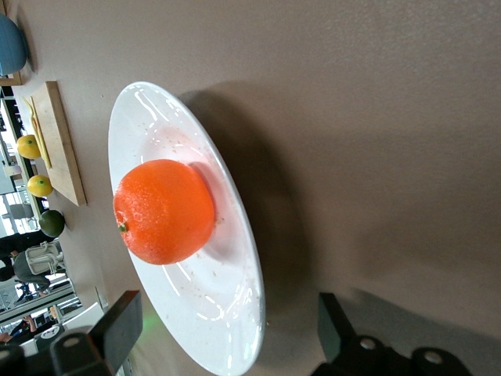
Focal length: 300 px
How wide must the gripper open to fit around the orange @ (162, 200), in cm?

6.4cm

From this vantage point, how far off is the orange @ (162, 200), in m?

0.186m

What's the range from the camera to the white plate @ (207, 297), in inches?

10.0in

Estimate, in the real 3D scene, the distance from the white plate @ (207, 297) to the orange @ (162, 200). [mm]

111mm

